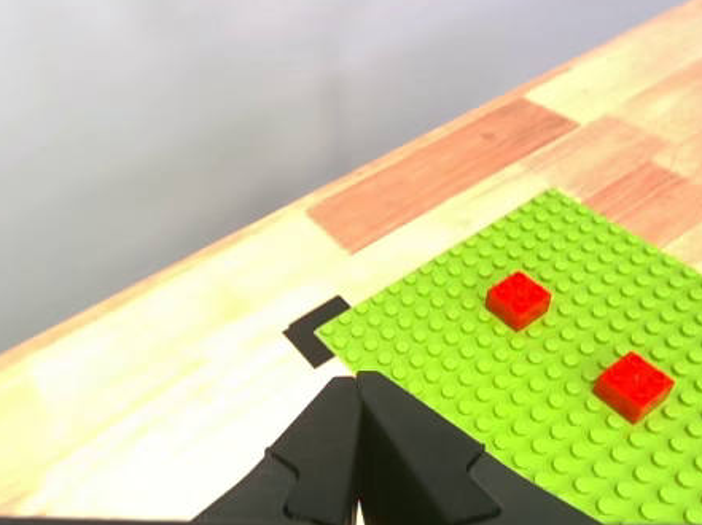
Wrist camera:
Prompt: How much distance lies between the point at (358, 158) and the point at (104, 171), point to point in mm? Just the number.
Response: 554

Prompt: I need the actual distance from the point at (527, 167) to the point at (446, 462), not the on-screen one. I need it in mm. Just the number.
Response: 563

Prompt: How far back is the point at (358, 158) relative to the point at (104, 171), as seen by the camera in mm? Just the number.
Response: 350

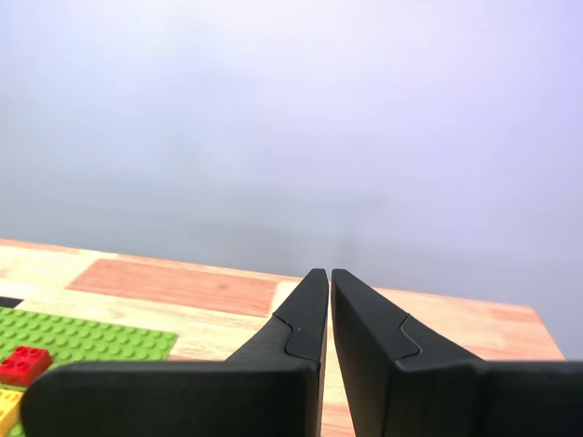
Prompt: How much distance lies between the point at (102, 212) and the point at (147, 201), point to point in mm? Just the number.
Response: 171

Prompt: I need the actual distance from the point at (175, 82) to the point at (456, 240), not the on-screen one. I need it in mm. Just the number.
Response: 885

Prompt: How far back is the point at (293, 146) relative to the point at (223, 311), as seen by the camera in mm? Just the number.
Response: 516

